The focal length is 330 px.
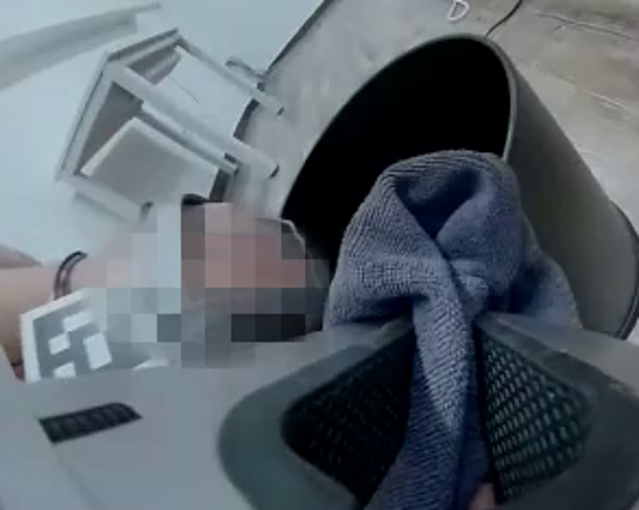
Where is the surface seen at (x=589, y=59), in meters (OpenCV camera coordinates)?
(0.370, -0.264, 0.300)

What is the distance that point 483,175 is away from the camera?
9.6 cm

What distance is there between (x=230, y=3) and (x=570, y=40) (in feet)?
11.580

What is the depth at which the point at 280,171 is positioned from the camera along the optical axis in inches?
53.99

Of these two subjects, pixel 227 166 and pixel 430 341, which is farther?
pixel 227 166

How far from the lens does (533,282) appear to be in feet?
0.346

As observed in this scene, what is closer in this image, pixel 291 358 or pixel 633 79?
pixel 291 358

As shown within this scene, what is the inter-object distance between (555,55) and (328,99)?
1035mm

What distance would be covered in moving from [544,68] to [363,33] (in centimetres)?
119.5

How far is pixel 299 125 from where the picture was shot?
57.07 inches

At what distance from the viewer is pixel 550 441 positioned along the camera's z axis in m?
0.065

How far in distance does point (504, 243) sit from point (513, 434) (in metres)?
0.060

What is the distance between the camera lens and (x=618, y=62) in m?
0.259

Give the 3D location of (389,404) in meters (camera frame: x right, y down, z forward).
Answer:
(0.018, 0.046, 0.101)

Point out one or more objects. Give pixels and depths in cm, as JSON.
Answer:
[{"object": "bunched cloth", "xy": [441, 256], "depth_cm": 10.2}]

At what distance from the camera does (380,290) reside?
0.347 ft

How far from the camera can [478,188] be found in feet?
0.323

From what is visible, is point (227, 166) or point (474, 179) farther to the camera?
point (227, 166)
